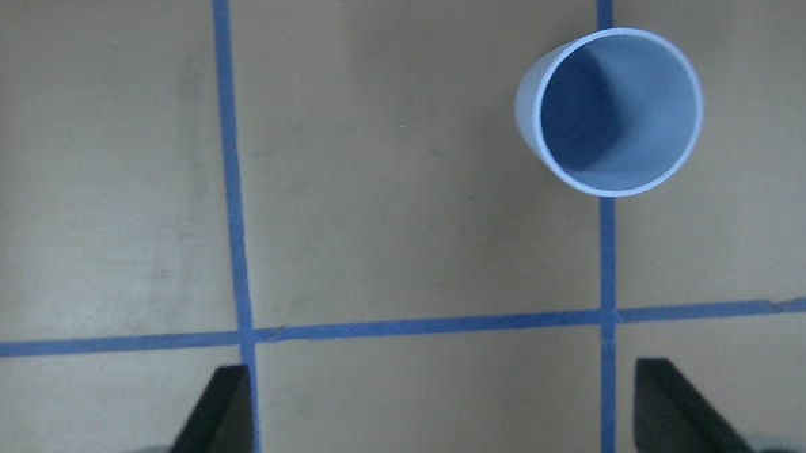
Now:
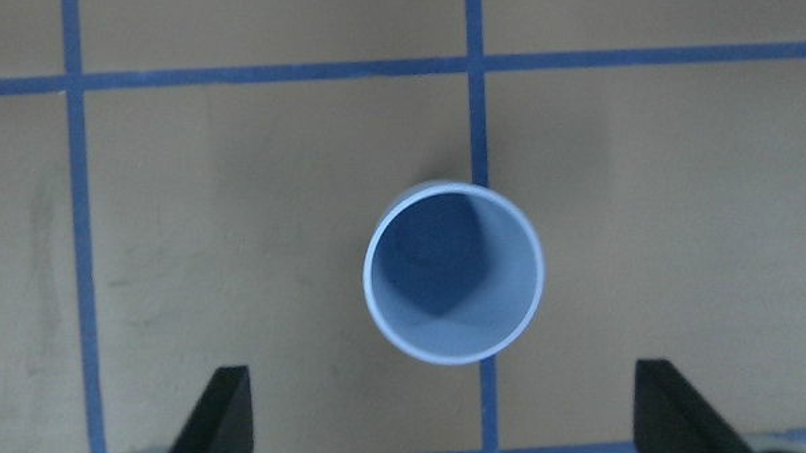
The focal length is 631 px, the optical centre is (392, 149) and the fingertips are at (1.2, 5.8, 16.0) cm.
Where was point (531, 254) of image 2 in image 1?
[690, 94]
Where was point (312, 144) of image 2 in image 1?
[445, 19]
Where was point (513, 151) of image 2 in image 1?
[638, 23]
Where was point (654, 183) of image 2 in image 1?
[777, 54]
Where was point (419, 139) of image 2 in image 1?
[548, 13]
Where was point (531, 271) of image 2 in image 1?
[688, 112]
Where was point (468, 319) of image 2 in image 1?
[613, 168]
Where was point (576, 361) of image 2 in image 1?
[693, 223]
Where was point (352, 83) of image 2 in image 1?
out of view
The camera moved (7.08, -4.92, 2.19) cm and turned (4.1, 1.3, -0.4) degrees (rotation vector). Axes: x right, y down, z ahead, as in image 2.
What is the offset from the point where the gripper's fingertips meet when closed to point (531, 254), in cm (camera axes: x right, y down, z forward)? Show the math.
Match in image 1: (690, 94)
Lens distortion: small
With the camera's turn undone = (690, 94) rotated by (-4.1, -1.3, 0.4) degrees = (672, 142)
Disparity in x = 672 − 531 = 141 px
Pixels from centre = 672 − 392 = 280 px
Depth = (focal length × move right − pixels from centre × move ahead) ÷ disparity = (631 × 7.08 − 280 × 2.19) ÷ 141 = (4467.48 − 613.2) ÷ 141 = 3854.28 ÷ 141 = 27.3 cm
Right of the camera = (x − centre x) × depth ÷ focal length = (531 − 392) × 27.3 ÷ 631 = 6.0 cm
Down from the camera = (y − centre y) × depth ÷ focal length = (254 − 149) × 27.3 ÷ 631 = 4.5 cm
From the fingertips = (right, down, depth) − fingertips = (6.0, 4.5, 27.3) − (1.2, 5.8, 16.0) = (4.8, -1.3, 11.3) cm
Between the fingers? no
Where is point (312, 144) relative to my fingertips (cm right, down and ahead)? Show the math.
Match in image 1: (445, 19)
Lens distortion: small
With the camera's turn undone = (445, 19) rotated by (-4.1, -1.3, 0.4) degrees = (431, 66)
Disparity in x = 431 − 312 = 119 px
Pixels from centre = 431 − 392 = 39 px
Depth = (focal length × move right − pixels from centre × move ahead) ÷ disparity = (631 × 7.08 − 39 × 2.19) ÷ 119 = (4467.48 − 85.41) ÷ 119 = 4382.07 ÷ 119 = 36.8 cm
Right of the camera = (x − centre x) × depth ÷ focal length = (312 − 392) × 36.8 ÷ 631 = -4.7 cm
Down from the camera = (y − centre y) × depth ÷ focal length = (144 − 149) × 36.8 ÷ 631 = -0.3 cm
From the fingertips = (right, down, depth) − fingertips = (-4.7, -0.3, 36.8) − (1.2, 5.8, 16.0) = (-5.9, -6.1, 20.8) cm
Between the fingers? no
